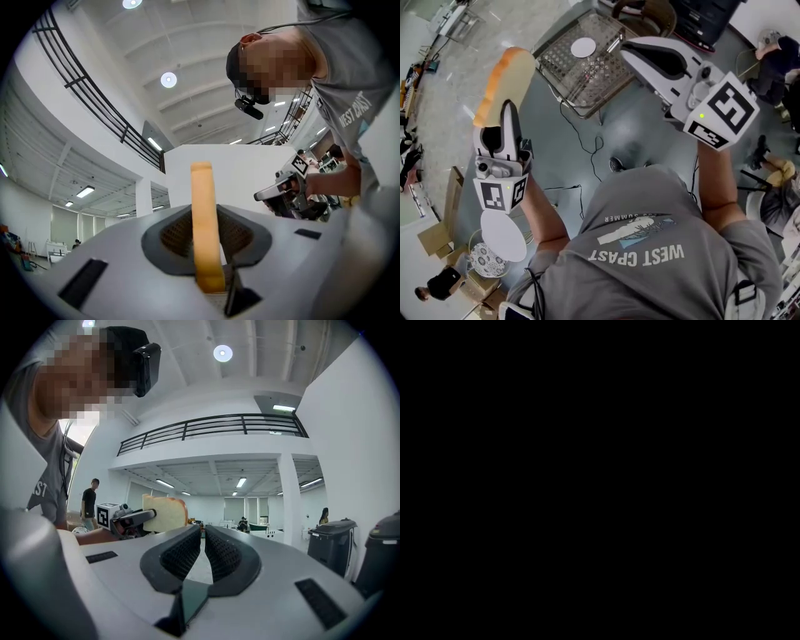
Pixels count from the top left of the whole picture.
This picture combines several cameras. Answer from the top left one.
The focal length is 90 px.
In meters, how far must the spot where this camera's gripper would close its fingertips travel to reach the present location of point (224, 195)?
2.251

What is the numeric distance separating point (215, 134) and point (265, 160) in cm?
490.2

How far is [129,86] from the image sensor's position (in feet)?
7.008

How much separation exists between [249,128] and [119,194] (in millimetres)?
9036

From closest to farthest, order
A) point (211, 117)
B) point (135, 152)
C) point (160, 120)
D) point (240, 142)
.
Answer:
point (135, 152)
point (160, 120)
point (211, 117)
point (240, 142)

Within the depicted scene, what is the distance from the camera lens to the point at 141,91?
2.893 m

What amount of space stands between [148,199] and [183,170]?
4.206 ft

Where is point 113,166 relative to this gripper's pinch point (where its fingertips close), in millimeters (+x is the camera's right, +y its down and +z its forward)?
(-1470, 63, 1120)

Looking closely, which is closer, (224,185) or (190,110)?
(224,185)

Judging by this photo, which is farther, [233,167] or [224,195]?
[233,167]

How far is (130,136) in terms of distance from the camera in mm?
2051

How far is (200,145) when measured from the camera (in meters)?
3.015

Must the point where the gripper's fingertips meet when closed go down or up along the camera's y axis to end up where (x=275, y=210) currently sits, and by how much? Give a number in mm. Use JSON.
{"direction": "down", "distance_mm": 97}

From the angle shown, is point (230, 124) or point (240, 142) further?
point (240, 142)

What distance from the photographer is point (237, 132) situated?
723.3 cm

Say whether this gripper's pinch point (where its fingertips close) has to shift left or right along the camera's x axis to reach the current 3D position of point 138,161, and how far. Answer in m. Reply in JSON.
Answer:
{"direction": "left", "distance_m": 1.338}

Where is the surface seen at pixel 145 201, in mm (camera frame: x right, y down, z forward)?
(-1055, 803, 1559)

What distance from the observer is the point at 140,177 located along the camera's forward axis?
1734 millimetres

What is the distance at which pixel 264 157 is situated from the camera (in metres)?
2.333

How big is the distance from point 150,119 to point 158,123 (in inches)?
21.16

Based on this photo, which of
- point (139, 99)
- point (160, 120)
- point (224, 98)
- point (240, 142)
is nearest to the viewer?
point (139, 99)

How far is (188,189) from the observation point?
95.06 inches

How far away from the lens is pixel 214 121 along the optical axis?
580.1 cm

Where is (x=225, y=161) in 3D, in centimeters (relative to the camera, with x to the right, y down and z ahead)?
(68.3, 5.5, 255.1)

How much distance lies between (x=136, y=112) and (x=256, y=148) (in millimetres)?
4047

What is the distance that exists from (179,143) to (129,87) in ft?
14.363

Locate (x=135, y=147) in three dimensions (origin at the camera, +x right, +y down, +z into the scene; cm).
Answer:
(-170.8, -32.2, 213.9)
